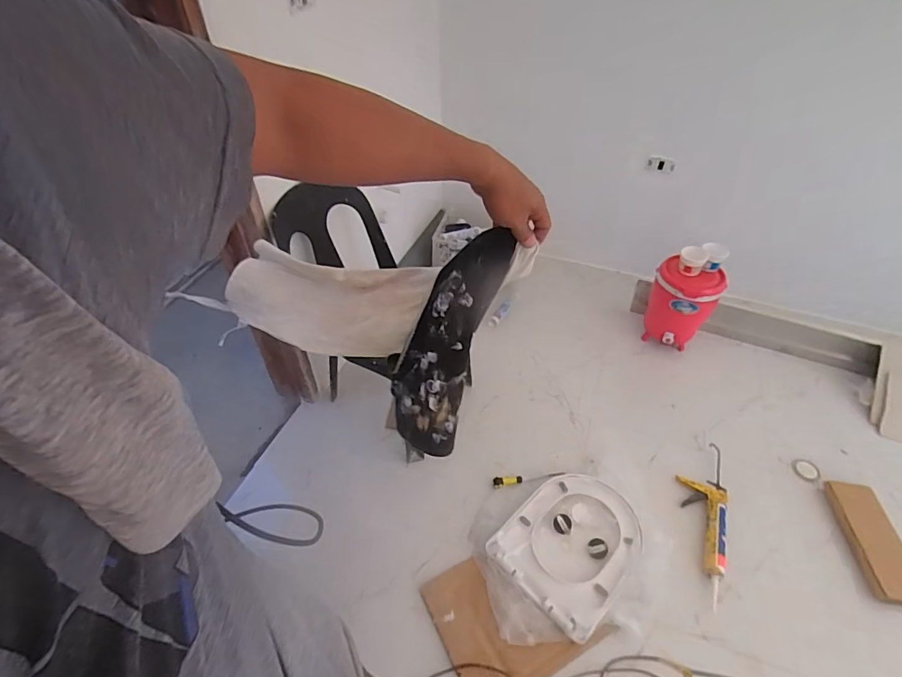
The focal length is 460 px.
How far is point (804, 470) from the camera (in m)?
1.524
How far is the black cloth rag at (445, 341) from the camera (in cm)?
68.4
